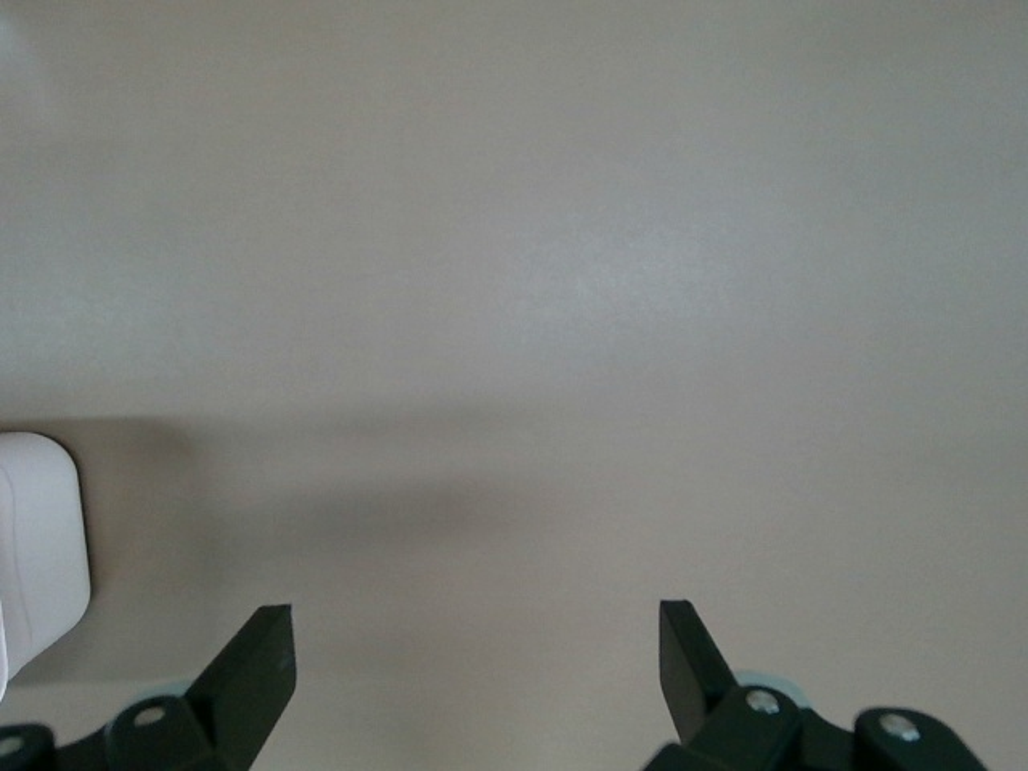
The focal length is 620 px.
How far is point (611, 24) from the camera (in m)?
0.543
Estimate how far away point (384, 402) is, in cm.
57.7
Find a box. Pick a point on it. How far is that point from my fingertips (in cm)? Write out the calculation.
Where the fingertips would meet: pixel (476, 614), depth ≈ 16.4 cm
Box: pixel (34, 548), depth ≈ 50.2 cm
Forward = object depth − fingertip depth = 50.2 − 16.4 = 33.8 cm
Right of the fingertips ≈ -38.3 cm
Down from the fingertips ≈ 7.1 cm
Distance = √(forward² + right² + down²) = √(33.8² + (-38.3)² + 7.1²) = 51.6 cm
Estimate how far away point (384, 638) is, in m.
0.598
